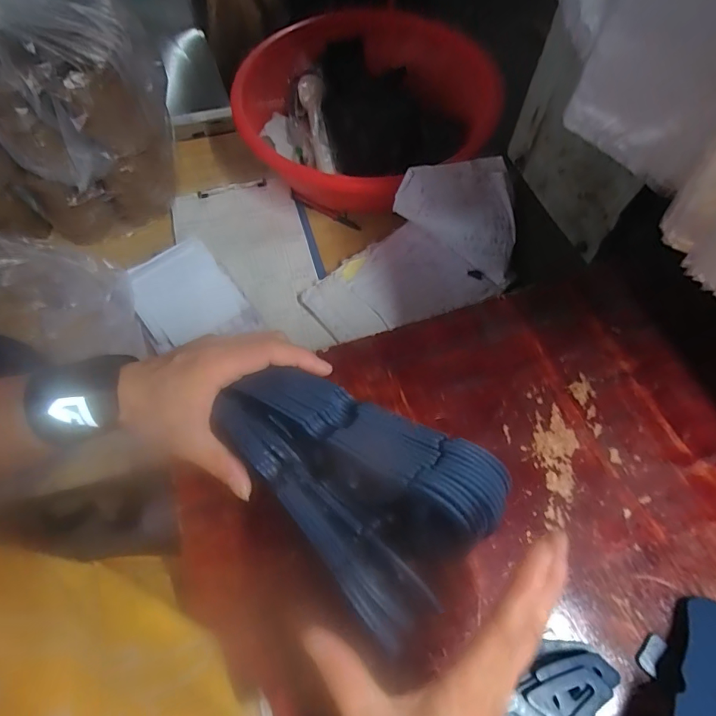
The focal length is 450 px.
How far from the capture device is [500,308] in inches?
16.12

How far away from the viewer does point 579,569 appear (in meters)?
0.308

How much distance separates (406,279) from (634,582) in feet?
1.597

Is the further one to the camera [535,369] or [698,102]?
[535,369]

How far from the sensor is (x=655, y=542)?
318 mm

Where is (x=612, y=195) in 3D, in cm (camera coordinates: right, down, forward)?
(23.7, -15.1, 41.8)

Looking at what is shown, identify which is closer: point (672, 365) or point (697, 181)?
point (697, 181)

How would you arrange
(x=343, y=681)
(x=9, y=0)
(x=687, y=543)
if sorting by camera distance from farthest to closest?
(x=9, y=0) > (x=687, y=543) > (x=343, y=681)

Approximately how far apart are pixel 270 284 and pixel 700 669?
0.624 m

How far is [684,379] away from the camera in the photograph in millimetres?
381

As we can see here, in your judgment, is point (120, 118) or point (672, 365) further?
point (120, 118)

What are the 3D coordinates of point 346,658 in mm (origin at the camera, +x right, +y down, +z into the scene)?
(-5, 140, 209)

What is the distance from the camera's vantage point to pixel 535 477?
0.340 metres

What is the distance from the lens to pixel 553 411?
0.364 m

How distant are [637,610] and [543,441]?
0.123 meters

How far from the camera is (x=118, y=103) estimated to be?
1.917 feet

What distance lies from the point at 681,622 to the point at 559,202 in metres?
0.396

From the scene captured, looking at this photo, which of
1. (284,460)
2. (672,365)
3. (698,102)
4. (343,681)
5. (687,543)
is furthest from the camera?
(672,365)

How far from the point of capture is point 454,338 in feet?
1.294

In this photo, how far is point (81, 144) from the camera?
0.602 m

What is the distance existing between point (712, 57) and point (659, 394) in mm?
236

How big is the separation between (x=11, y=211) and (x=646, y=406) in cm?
83.0

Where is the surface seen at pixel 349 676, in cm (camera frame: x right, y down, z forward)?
(-0.4, 14.4, 20.4)
